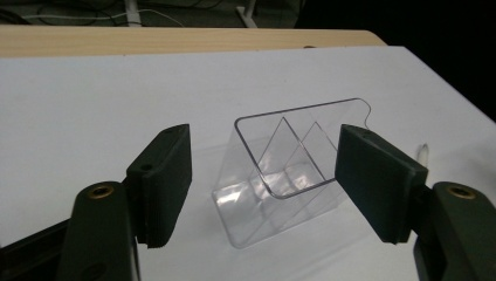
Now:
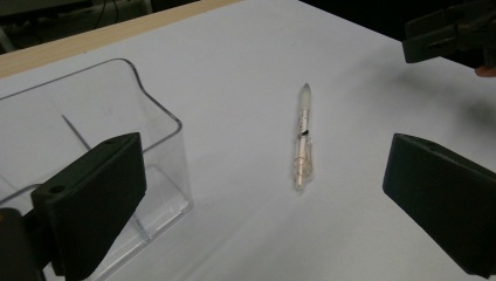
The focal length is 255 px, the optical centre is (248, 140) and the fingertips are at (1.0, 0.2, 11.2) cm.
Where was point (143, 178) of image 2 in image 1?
[402, 186]
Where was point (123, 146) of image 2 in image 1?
[417, 182]
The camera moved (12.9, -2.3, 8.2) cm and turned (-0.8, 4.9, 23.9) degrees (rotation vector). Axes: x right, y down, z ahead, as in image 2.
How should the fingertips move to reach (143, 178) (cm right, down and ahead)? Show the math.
Match in image 1: (402, 186)
Lens distortion: small
Corrected for the turn = (402, 186) rotated by (0.8, -4.9, -23.9) degrees = (378, 122)
Disparity in x = 378 − 143 = 235 px
Pixels from centre = 378 − 248 = 130 px
Depth = (focal length × move right − pixels from centre × move ahead) ÷ disparity = (255 × 12.9 − 130 × 8.2) ÷ 235 = (3289.5 − 1066) ÷ 235 = 2223.5 ÷ 235 = 9.5 cm
Right of the camera = (x − centre x) × depth ÷ focal length = (143 − 248) × 9.5 ÷ 255 = -3.9 cm
Down from the camera = (y − centre y) × depth ÷ focal length = (178 − 140) × 9.5 ÷ 255 = 1.4 cm
From the fingertips = (right, down, depth) − fingertips = (-3.9, 1.4, 9.5) − (1.0, 0.2, 11.2) = (-4.9, 1.2, -1.7) cm
Between the fingers? maybe
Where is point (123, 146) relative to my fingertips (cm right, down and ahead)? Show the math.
Match in image 1: (417, 182)
Lens distortion: small
Corrected for the turn = (417, 182) rotated by (0.8, -4.9, -23.9) degrees = (389, 112)
Disparity in x = 389 − 123 = 266 px
Pixels from centre = 389 − 248 = 141 px
Depth = (focal length × move right − pixels from centre × move ahead) ÷ disparity = (255 × 12.9 − 141 × 8.2) ÷ 266 = (3289.5 − 1156.2) ÷ 266 = 2133.3 ÷ 266 = 8.0 cm
Right of the camera = (x − centre x) × depth ÷ focal length = (123 − 248) × 8.0 ÷ 255 = -3.9 cm
Down from the camera = (y − centre y) × depth ÷ focal length = (146 − 140) × 8.0 ÷ 255 = 0.2 cm
From the fingertips = (right, down, depth) − fingertips = (-3.9, 0.2, 8.0) − (1.0, 0.2, 11.2) = (-4.9, 0.0, -3.2) cm
Between the fingers? maybe
